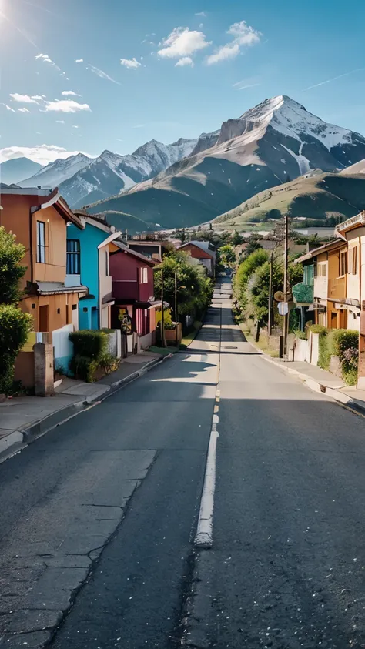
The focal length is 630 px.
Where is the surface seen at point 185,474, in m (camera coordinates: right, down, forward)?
(0.05, 2.35, 9.90)

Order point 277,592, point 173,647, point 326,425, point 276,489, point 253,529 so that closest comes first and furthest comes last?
point 173,647, point 277,592, point 253,529, point 276,489, point 326,425

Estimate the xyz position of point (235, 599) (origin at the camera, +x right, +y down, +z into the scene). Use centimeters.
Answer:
(45, 236, 541)

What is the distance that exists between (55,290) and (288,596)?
20052mm

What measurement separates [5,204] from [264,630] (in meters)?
19.5

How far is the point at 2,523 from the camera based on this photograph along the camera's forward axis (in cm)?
756

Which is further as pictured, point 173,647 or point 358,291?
point 358,291

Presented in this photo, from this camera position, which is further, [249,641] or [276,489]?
[276,489]

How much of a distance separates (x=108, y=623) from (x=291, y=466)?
586cm

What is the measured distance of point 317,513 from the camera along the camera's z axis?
7832mm

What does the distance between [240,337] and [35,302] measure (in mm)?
53085

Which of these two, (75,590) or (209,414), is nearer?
(75,590)

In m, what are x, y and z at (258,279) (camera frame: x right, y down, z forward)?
(8.01, -4.71, 66.62)

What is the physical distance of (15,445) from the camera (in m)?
12.5

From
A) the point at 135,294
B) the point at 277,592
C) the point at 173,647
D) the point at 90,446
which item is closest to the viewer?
the point at 173,647

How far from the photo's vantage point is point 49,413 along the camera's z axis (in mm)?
15852

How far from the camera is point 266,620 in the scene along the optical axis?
16.6 feet

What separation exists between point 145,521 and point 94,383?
17021mm

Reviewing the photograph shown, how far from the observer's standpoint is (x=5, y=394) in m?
18.2

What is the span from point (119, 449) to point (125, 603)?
6686mm

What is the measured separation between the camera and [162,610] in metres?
5.24

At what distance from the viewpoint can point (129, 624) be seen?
4.99 m

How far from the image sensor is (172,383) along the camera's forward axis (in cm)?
2700
